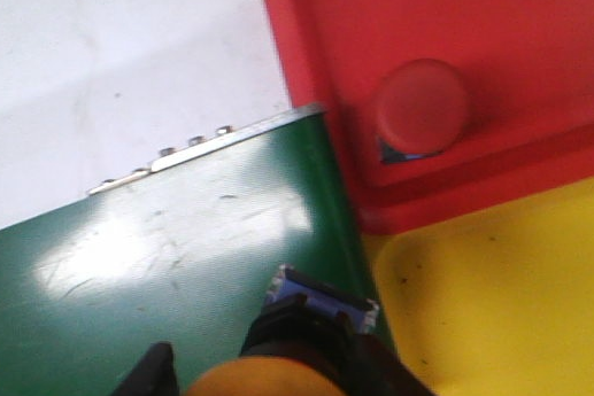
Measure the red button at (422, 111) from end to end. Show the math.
Actual size ≈ 3.7 cm
Edges: (422, 60), (422, 154)
Size in pixels = 154 − 60 = 94 px
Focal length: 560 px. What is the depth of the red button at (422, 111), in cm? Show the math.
Distance from the camera = focal length × actual size ÷ size in pixels = 560 × 3.7 ÷ 94 = 22.0 cm
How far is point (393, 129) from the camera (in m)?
0.227
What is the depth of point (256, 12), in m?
0.310
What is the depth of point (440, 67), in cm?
22.3
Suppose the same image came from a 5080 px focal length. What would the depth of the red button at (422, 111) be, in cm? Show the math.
Distance from the camera = focal length × actual size ÷ size in pixels = 5080 × 3.7 ÷ 94 = 200.0 cm
